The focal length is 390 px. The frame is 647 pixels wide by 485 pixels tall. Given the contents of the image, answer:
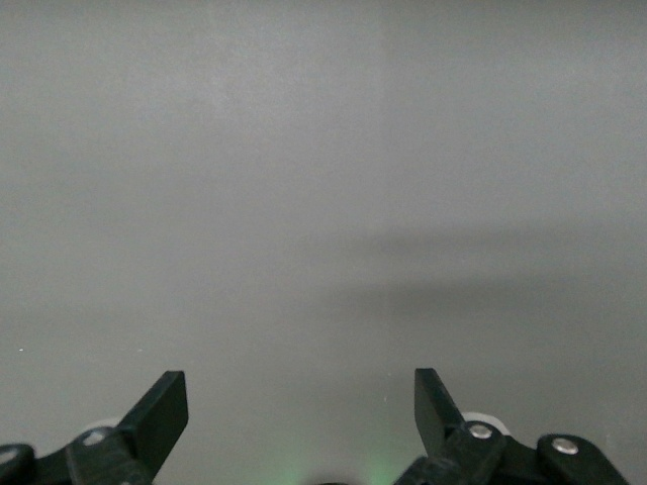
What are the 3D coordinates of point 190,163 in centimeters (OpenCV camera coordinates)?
(-18.5, -11.4, 53.1)

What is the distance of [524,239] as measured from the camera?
549mm

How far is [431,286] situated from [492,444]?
18.96 inches

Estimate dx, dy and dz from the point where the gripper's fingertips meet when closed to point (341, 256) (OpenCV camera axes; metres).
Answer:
(0.031, -0.049, 0.395)

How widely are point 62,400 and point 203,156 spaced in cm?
47.0

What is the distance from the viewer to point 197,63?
49.8cm

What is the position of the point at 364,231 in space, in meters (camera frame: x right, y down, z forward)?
(0.053, -0.021, 0.550)

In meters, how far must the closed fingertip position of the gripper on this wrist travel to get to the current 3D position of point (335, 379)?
0.471

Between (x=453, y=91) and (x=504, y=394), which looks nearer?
(x=453, y=91)

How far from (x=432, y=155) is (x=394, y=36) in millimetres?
155

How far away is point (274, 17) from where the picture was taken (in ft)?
1.584

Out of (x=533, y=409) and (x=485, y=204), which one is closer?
(x=485, y=204)

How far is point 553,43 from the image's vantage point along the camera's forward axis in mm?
484

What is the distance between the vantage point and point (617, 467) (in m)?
0.642

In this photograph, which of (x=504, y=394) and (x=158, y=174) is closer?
(x=158, y=174)

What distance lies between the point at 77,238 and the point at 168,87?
25.6 centimetres

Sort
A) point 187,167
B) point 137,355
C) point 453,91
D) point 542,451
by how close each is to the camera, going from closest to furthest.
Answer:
point 542,451, point 453,91, point 187,167, point 137,355

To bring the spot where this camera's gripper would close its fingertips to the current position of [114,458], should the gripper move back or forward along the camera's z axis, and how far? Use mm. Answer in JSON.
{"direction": "back", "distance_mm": 66}

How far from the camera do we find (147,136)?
0.523m

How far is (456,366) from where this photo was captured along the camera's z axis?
602 mm

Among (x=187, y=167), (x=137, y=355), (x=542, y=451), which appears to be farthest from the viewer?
(x=137, y=355)

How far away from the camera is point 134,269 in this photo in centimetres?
57.2

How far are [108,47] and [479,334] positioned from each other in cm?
64.5

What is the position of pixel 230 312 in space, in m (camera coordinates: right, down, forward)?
(-0.143, 0.099, 0.587)

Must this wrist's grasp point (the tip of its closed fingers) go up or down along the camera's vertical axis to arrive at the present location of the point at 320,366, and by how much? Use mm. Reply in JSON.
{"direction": "down", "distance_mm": 123}

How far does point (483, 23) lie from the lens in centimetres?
48.0

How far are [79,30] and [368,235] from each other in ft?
1.497
